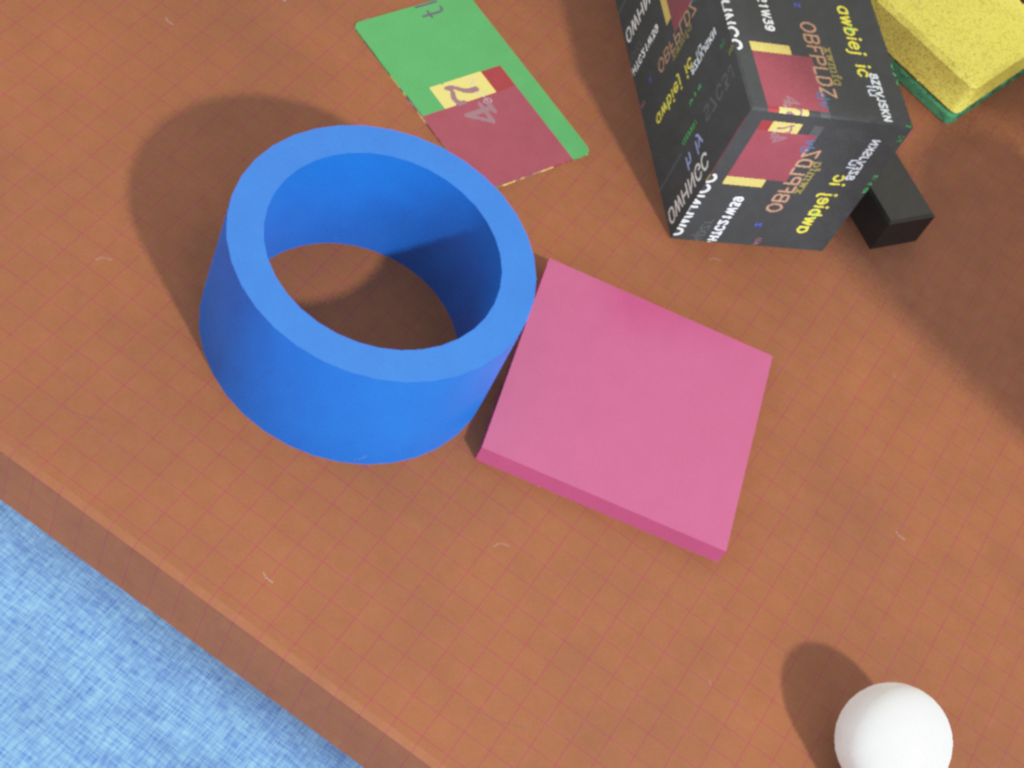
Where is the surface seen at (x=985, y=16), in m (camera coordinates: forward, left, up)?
(0.764, -0.198, 0.154)

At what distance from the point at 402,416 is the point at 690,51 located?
0.20 m

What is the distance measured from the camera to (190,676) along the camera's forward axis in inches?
49.59

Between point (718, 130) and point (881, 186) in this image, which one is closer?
point (718, 130)

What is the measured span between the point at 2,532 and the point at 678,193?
75.7cm

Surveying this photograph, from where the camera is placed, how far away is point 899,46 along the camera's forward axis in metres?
0.75

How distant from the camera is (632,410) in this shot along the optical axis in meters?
0.61

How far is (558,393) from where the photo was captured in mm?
606

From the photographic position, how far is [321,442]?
0.57 metres

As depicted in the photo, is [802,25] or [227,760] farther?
[227,760]

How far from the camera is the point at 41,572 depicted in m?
1.27

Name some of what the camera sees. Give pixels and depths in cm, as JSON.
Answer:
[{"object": "tile", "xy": [628, 410], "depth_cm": 61.2}]

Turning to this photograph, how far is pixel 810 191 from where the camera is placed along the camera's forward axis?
2.161 feet

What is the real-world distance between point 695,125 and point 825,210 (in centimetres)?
5.9

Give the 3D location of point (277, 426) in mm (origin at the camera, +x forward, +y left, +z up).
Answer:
(567, 73, -13)

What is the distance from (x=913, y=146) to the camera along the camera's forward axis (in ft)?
2.44

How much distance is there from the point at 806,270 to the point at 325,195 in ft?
0.64

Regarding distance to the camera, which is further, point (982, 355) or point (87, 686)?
point (87, 686)
